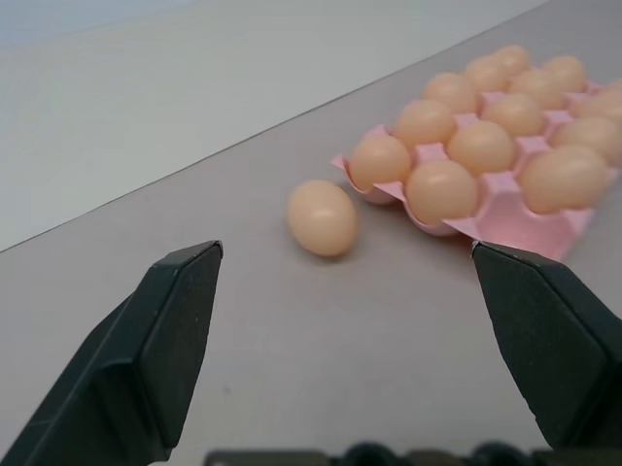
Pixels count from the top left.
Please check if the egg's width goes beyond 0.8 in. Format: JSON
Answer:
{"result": true}
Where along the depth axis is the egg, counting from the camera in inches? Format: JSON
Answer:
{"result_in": 7.9}
